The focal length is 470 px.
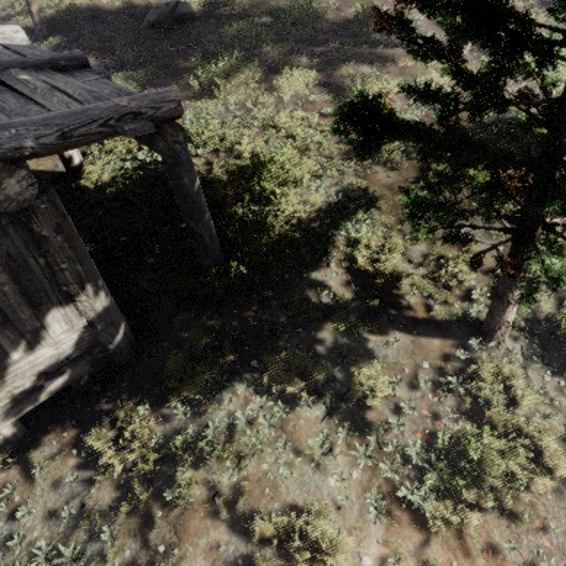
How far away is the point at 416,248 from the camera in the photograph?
8.77 metres

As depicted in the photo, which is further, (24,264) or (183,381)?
(183,381)

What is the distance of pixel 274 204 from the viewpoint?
9.30 m

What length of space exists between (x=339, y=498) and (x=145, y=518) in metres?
2.36

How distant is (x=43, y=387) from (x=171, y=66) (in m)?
10.6

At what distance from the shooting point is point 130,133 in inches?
215

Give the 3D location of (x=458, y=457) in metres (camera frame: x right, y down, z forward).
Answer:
(2.36, 2.26, 6.51)

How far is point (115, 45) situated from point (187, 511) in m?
13.8

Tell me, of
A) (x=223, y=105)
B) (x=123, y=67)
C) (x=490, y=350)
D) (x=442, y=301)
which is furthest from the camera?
(x=123, y=67)

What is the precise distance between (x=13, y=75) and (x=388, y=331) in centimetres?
665

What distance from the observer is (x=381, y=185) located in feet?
32.4

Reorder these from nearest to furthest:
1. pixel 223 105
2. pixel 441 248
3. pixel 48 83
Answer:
pixel 48 83
pixel 441 248
pixel 223 105

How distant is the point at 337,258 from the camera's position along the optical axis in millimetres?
8541

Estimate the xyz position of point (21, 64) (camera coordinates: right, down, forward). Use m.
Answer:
(-3.72, -3.13, 6.42)

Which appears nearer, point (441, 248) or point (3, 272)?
point (3, 272)

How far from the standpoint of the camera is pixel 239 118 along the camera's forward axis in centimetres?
1160

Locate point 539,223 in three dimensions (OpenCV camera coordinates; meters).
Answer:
(3.28, -0.78, 5.80)

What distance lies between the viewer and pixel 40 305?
6.08 meters

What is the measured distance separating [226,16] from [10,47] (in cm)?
1027

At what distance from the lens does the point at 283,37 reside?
14281mm

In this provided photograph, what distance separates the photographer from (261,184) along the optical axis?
949 cm

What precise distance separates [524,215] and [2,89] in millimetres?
7028

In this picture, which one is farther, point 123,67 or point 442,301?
point 123,67
